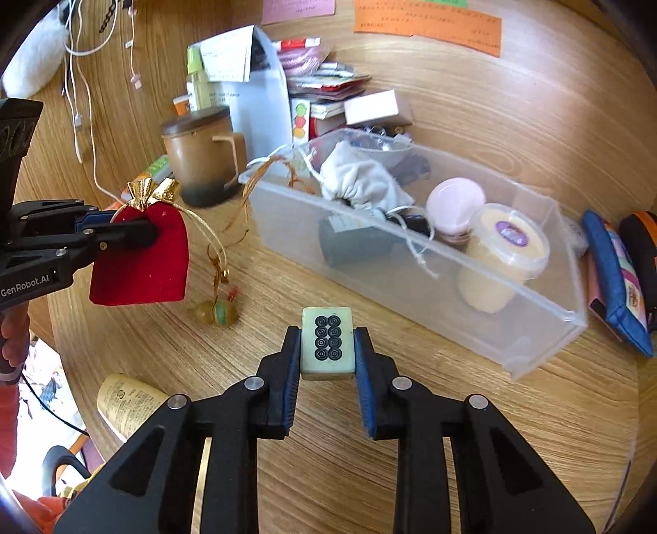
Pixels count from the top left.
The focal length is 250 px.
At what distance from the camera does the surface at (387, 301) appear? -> Approximately 18.1 cm.
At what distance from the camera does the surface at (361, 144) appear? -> Approximately 27.0 cm.
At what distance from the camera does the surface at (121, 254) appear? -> Approximately 11.9 cm.
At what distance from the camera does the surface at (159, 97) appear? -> Approximately 28.1 cm.
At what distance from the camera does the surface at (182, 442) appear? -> Approximately 5.1 cm.
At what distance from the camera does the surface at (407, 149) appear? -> Approximately 23.9 cm.
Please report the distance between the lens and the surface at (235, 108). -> Approximately 30.4 cm.
